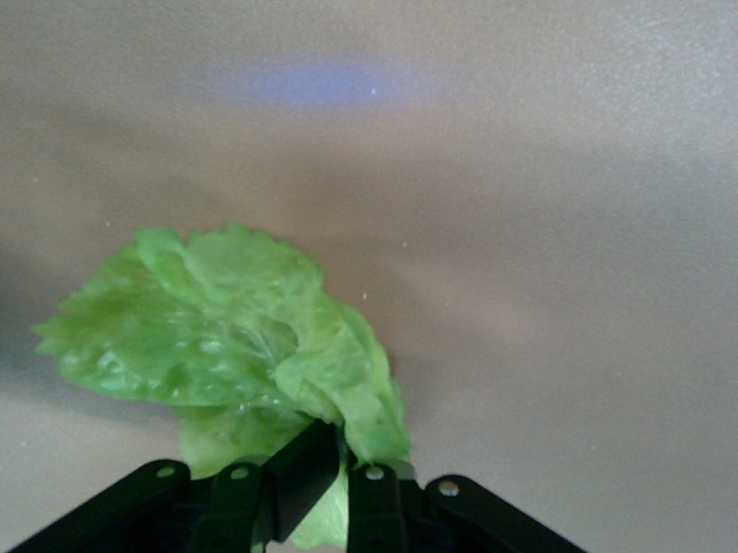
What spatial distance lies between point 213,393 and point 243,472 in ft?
0.124

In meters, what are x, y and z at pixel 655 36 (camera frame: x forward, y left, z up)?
(0.102, -0.065, 0.056)

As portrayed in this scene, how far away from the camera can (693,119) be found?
10.9cm

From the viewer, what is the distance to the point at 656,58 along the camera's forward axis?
0.104 metres

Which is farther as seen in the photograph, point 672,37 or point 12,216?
point 12,216

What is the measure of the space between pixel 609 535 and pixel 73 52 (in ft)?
0.792

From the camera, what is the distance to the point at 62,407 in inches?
6.29

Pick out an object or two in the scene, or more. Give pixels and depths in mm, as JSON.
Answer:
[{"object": "lettuce leaf", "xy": [236, 334], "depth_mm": 133}]

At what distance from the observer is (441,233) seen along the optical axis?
124mm

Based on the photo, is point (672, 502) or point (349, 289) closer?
point (349, 289)

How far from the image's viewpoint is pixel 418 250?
0.416 feet

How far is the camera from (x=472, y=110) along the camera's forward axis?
0.362 ft

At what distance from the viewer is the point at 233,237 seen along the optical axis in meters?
0.125

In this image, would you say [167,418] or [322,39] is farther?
[167,418]

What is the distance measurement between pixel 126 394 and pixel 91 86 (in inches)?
3.44

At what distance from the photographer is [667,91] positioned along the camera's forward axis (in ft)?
0.349

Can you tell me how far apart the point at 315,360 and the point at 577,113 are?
0.094 metres

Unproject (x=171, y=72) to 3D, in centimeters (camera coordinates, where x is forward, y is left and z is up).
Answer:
(10.9, 4.9, 5.1)
